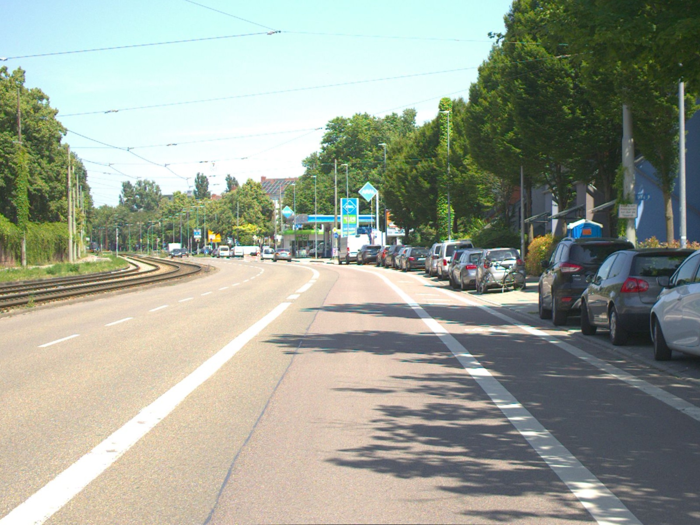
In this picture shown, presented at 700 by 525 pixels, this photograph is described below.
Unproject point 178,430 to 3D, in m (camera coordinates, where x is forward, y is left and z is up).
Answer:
(12.31, 1.40, -1.37)

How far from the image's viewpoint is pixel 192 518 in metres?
8.43

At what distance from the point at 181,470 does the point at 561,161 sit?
59.1 meters

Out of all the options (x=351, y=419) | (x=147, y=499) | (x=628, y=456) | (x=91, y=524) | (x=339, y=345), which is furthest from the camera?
(x=339, y=345)

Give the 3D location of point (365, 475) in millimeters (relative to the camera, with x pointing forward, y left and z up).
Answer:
(9975, -106, -1409)

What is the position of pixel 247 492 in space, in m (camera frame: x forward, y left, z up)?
(9.24, 0.63, -1.41)

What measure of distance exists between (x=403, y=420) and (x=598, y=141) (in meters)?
43.1

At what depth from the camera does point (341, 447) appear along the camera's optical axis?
11346 mm

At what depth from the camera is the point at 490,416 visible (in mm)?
13842

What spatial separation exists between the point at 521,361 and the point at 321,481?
11149 millimetres

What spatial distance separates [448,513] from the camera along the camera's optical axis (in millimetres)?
8640

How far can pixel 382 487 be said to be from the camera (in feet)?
31.0

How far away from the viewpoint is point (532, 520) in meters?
8.60

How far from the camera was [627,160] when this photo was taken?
57.2m

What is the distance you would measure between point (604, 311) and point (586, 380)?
7727 mm

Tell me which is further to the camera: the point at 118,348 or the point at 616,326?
the point at 616,326

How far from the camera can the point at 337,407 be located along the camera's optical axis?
14175mm

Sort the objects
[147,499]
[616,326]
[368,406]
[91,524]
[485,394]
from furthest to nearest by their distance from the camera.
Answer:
[616,326] → [485,394] → [368,406] → [147,499] → [91,524]

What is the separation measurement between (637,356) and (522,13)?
38138mm

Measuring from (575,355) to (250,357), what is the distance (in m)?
4.83

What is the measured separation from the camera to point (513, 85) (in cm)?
6890

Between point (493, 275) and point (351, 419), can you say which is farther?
point (493, 275)

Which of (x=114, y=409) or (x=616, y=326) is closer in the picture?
(x=114, y=409)
